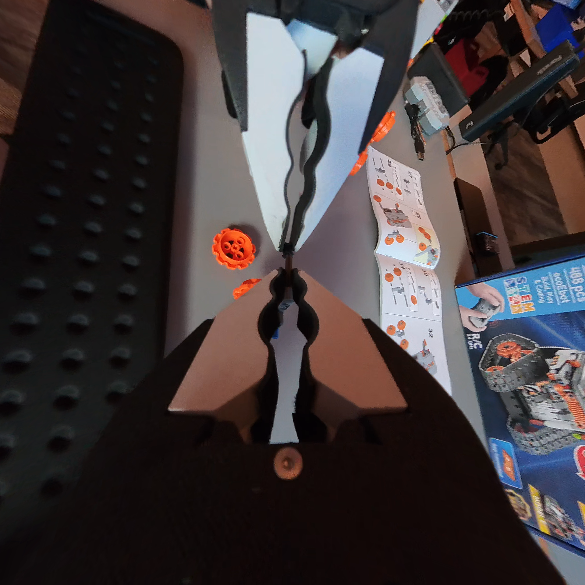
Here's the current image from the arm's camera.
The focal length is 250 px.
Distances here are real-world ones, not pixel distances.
range the spot at pixel (493, 433) to the spot at pixel (193, 153): 514 millimetres
closest between the spot at pixel (493, 433) and the spot at pixel (193, 153): The spot at pixel (193, 153)
measured distance the spot at pixel (309, 330) to the spot at pixel (532, 205): 4125 millimetres
the spot at pixel (309, 330) depth from viewpoint: 102 millimetres
camera depth of the spot at pixel (50, 235): 158 millimetres
dist the spot at pixel (430, 283) to the spot at pixel (50, 235): 418 millimetres
distance from camera to the spot at pixel (430, 283): 365 millimetres
